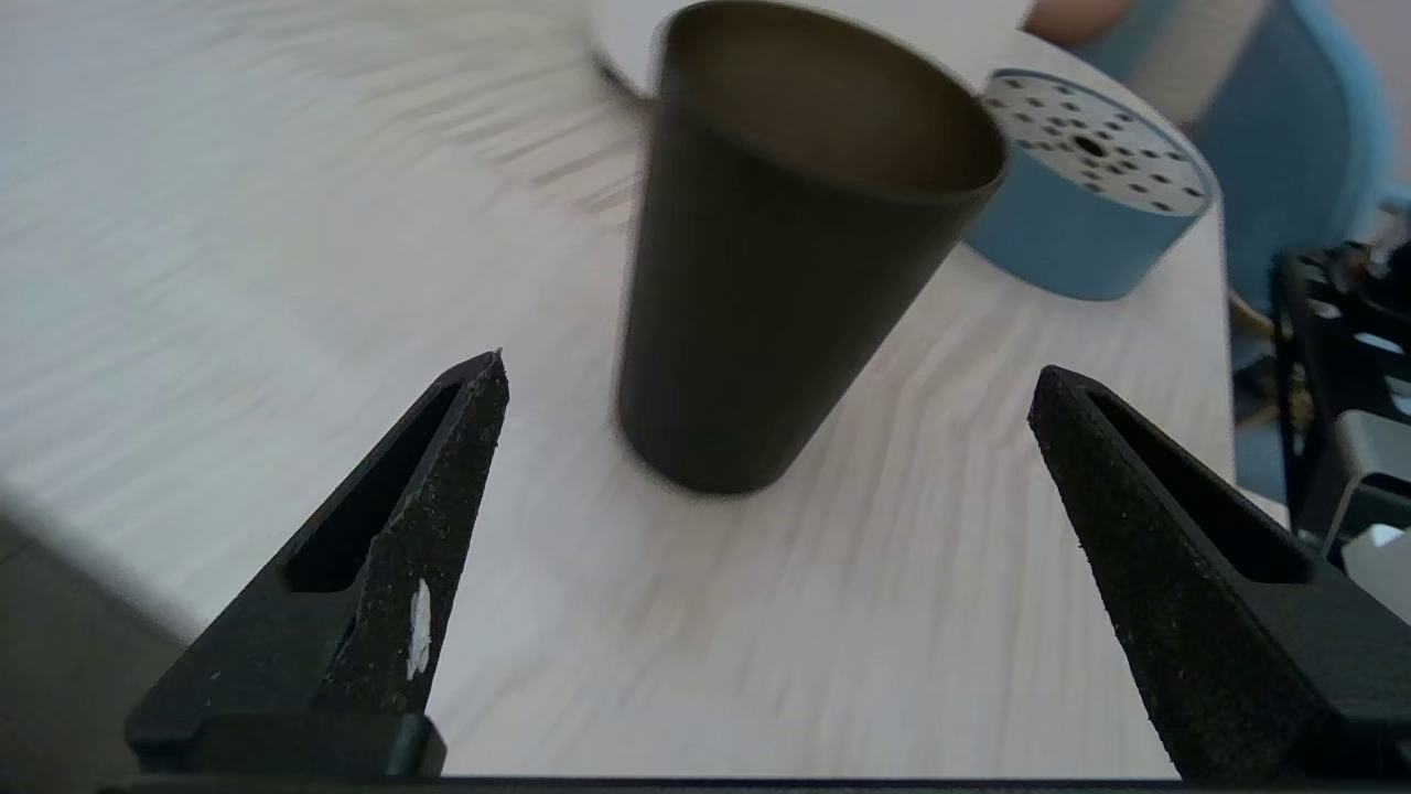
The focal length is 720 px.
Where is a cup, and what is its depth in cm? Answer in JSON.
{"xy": [787, 238], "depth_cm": 15.0}
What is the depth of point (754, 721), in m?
0.18
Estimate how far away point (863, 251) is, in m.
0.15
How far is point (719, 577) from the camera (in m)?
0.20
